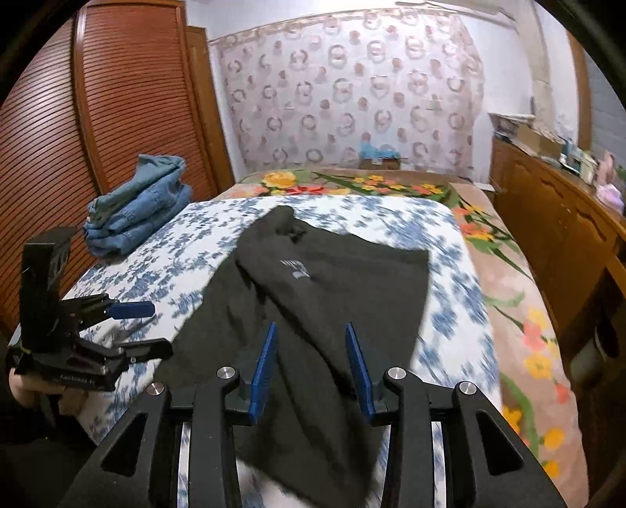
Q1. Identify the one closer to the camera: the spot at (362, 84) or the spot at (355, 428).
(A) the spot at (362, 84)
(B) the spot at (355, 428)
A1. (B) the spot at (355, 428)

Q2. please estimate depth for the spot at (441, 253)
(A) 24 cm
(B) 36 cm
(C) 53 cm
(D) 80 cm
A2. (A) 24 cm

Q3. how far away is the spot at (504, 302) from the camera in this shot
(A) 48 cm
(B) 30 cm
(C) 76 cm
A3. (A) 48 cm

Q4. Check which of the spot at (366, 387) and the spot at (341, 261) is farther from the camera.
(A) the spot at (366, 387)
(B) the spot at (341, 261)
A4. (B) the spot at (341, 261)

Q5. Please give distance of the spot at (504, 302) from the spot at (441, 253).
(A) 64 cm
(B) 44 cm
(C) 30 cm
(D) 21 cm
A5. (B) 44 cm

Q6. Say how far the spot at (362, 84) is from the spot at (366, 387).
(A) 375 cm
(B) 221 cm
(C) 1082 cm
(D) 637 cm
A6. (B) 221 cm

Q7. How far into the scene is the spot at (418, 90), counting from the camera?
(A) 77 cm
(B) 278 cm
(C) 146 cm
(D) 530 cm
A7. (C) 146 cm

